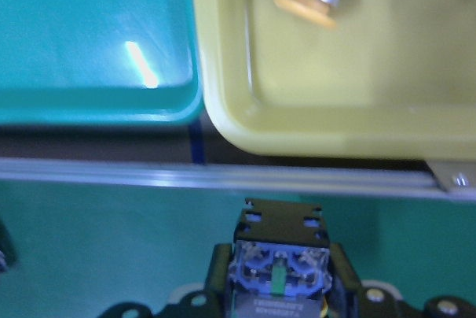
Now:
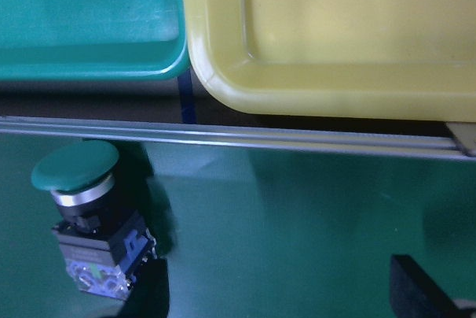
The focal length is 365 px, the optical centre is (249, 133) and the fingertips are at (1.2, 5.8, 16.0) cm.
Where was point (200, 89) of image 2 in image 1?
[210, 130]
